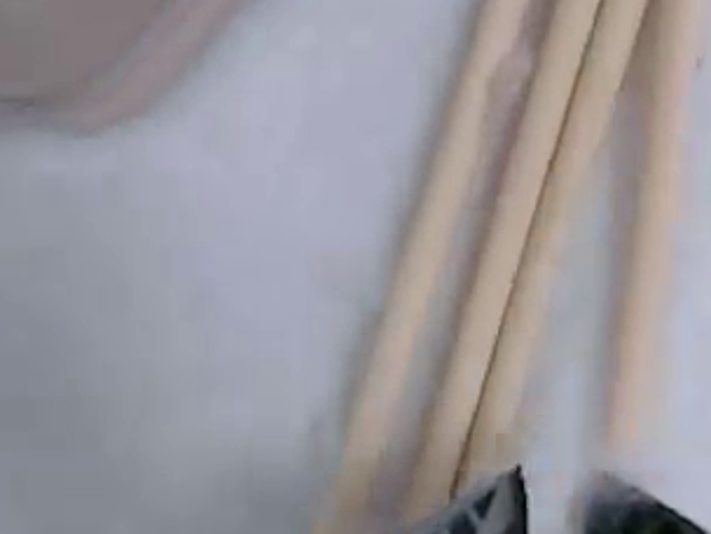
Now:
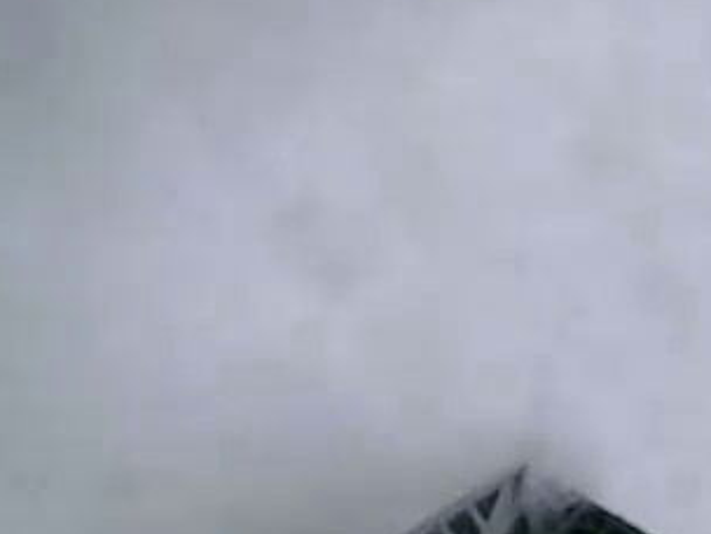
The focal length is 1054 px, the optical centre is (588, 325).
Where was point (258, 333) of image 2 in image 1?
[4, 277]
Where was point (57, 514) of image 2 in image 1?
out of view
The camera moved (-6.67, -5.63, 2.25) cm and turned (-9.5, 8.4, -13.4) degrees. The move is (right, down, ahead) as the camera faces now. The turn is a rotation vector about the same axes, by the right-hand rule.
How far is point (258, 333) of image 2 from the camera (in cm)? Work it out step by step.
Same point in image 1: (4, 277)
Lens distortion: small
Corrected for the turn = (4, 277) rotated by (9.5, -8.4, 13.4) degrees = (-188, -88)
Disparity in x = -188 - 258 = -446 px
Pixels from centre = -188 - 588 = -776 px
Depth = (focal length * move right - pixels from centre * move ahead) / disparity = (1054 * (-6.67) - (-776) * 2.25) / (-446) = (-7030.18 - (-1746)) / (-446) = -5284.18 / (-446) = 11.8 cm
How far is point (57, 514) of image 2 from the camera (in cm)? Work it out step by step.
Same point in image 1: out of view, so can't triangulate
Depth ~ 12.7 cm
